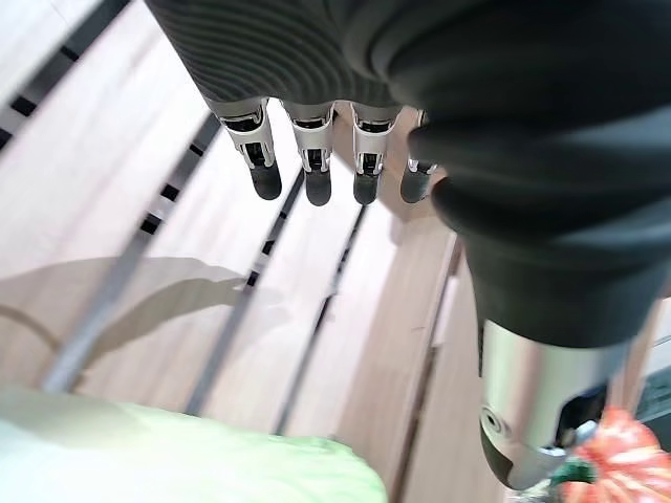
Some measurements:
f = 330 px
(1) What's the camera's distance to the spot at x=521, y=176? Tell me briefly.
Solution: About 50 mm.
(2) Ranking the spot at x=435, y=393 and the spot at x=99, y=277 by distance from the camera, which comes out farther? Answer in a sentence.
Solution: I'd go with the spot at x=435, y=393.
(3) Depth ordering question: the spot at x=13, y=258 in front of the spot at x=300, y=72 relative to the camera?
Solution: No.
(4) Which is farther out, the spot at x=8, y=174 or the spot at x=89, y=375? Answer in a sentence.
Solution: The spot at x=89, y=375 is deeper.
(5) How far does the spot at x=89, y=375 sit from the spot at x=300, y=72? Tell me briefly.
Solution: Straight line: 200 mm.
